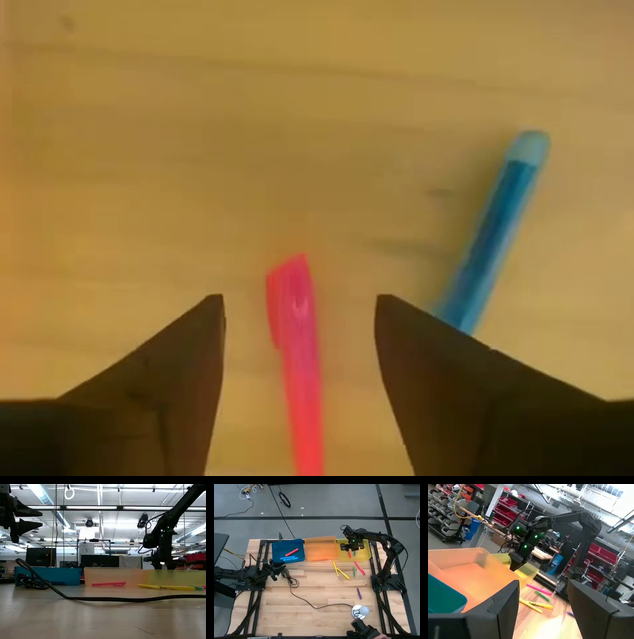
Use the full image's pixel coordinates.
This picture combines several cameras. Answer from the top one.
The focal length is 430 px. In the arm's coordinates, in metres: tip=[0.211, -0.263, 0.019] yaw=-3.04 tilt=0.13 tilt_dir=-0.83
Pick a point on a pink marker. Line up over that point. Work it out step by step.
Pink marker: pixel (296, 357)
Where the gripper would land: (300, 275)
Gap right in the image ≈ -0.001 m
Gap up in the image ≈ -0.029 m
Image right, in the arm's axes = (cos(yaw), sin(yaw)) = (cos(-3.04), sin(-3.04)) = (-0.995, -0.101)
Image up, in the arm's axes = (-sin(yaw), cos(yaw)) = (0.101, -0.995)
Move = gap right × image right + gap up × image up = -0.001 × (-0.995, -0.101) + (-0.029) × (0.101, -0.995) = (-0.002, 0.029) m
New position = tip + move = (0.211, -0.263) + (-0.002, 0.029) = (0.209, -0.234) m
Length of the move = √((-0.002)² + 0.029²) = 0.029 m
Lined up before moving (within 0.02 m)? 0.029 ≥ 0.02, so no
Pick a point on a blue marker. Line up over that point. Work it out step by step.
Blue marker: pixel (490, 241)
Where the gripper would land: (300, 275)
Gap right in the image ≈ 0.056 m
Gap up in the image ≈ 0.013 m
Image right, in the arm's axes = (cos(yaw), sin(yaw)) = (cos(-3.04), sin(-3.04)) = (-0.995, -0.101)
Image up, in the arm's axes = (-sin(yaw), cos(yaw)) = (0.101, -0.995)
Move = gap right × image right + gap up × image up = 0.056 × (-0.995, -0.101) + 0.013 × (0.101, -0.995) = (-0.054, -0.019) m
New position = tip + move = (0.211, -0.263) + (-0.054, -0.019) = (0.157, -0.282) m
Length of the move = √((-0.054)² + (-0.019)²) = 0.057 m
Lined up before moving (within 0.02 m)? 0.057 ≥ 0.02, so no
